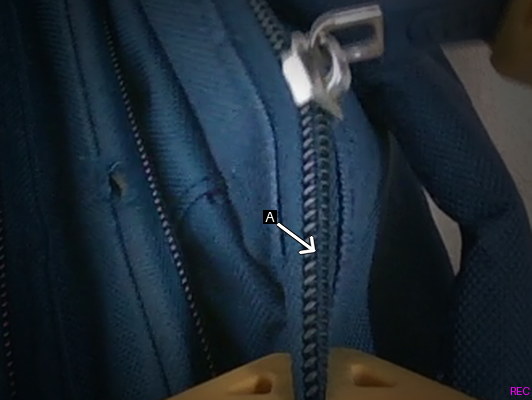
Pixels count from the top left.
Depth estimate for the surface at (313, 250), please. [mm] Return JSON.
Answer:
{"result_mm": 84}
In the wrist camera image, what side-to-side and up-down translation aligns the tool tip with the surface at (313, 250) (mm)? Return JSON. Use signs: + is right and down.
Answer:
{"right_mm": -1, "down_mm": -23}
